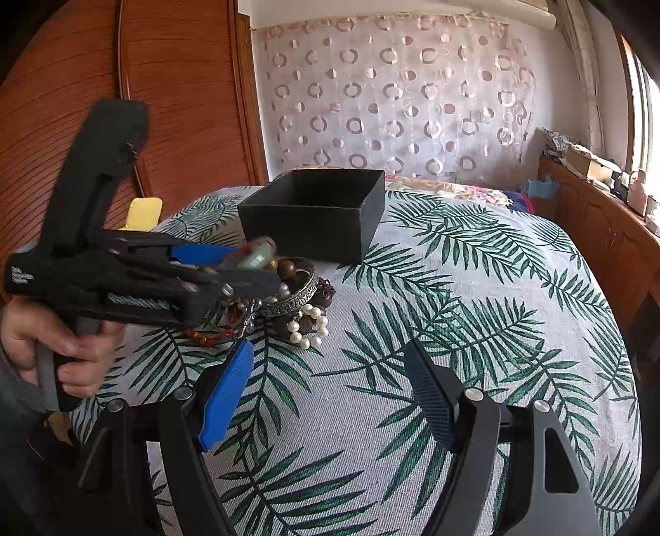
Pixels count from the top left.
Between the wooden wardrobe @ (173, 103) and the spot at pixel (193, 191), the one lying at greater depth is the spot at pixel (193, 191).
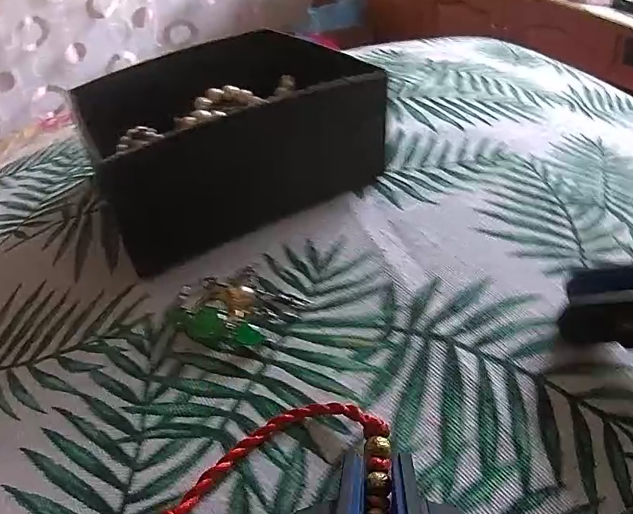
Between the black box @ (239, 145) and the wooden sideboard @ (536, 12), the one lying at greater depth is the wooden sideboard.
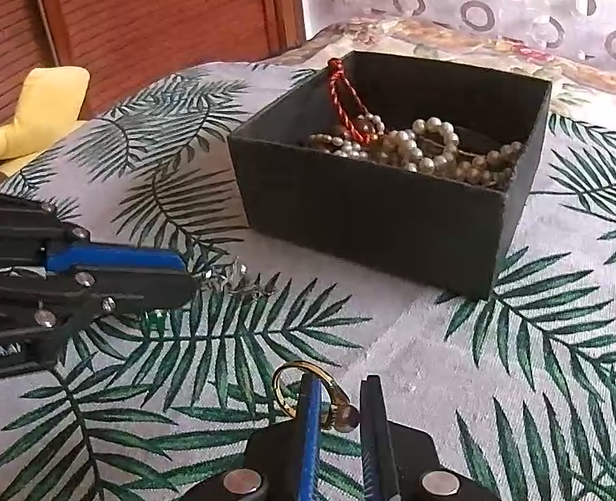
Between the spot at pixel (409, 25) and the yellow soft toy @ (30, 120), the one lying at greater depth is the spot at pixel (409, 25).
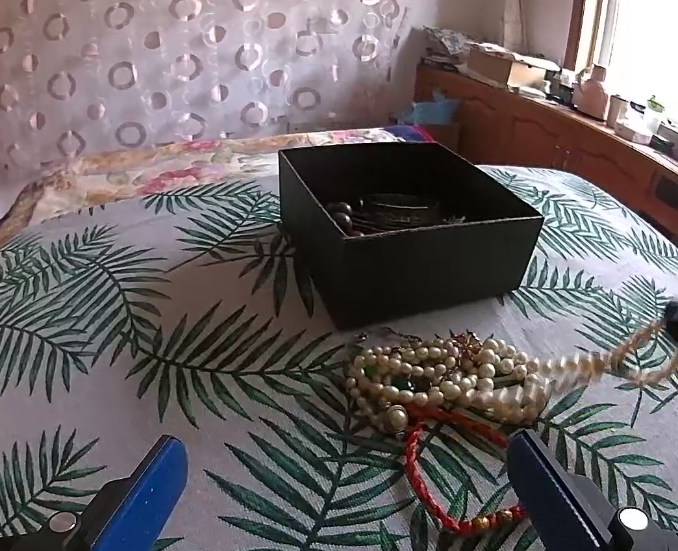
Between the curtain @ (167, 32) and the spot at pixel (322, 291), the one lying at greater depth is the curtain @ (167, 32).
